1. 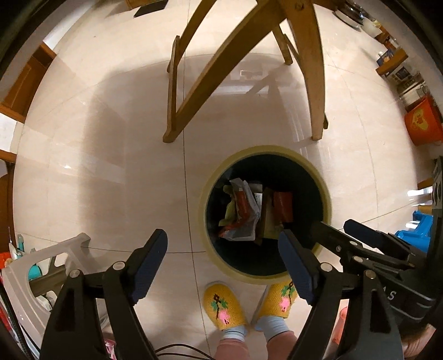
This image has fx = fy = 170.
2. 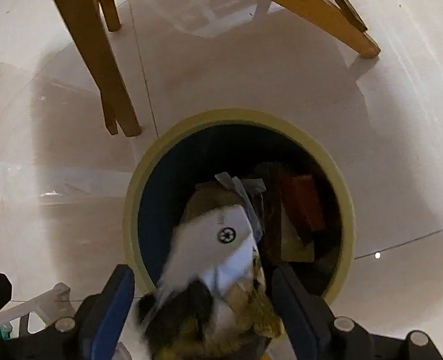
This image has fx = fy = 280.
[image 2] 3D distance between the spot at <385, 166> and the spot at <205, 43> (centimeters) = 42
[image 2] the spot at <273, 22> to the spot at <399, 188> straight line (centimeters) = 39
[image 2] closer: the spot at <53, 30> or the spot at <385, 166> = spot at <385, 166>
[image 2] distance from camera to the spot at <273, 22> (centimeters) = 49
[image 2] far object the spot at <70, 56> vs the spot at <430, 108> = spot at <70, 56>
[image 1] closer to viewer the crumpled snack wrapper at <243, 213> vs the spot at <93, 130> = crumpled snack wrapper at <243, 213>
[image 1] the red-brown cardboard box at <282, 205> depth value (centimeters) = 39
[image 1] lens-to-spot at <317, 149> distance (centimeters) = 52
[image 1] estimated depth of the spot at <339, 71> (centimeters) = 56
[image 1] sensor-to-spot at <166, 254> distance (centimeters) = 49
